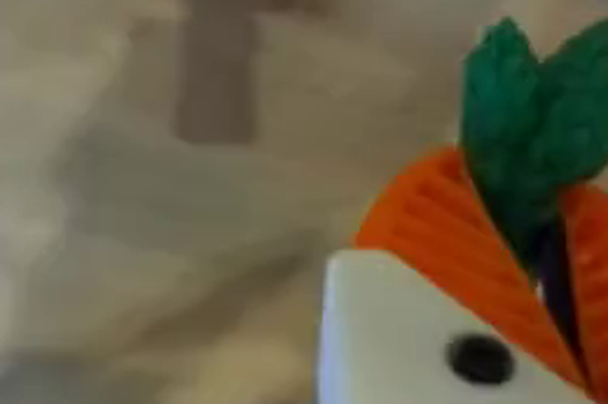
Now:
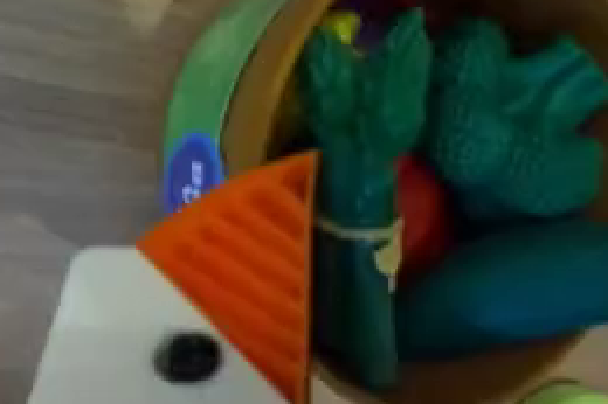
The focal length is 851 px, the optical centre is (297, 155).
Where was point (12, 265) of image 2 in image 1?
out of view
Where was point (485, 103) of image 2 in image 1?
out of view
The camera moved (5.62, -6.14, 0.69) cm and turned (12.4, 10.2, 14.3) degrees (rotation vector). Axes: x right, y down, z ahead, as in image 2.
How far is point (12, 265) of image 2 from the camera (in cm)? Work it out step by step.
Same point in image 1: out of view, so can't triangulate
Depth by eye ≈ 26.8 cm
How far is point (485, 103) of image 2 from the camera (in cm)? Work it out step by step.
Same point in image 1: out of view, so can't triangulate
Depth by eye ≈ 24.9 cm
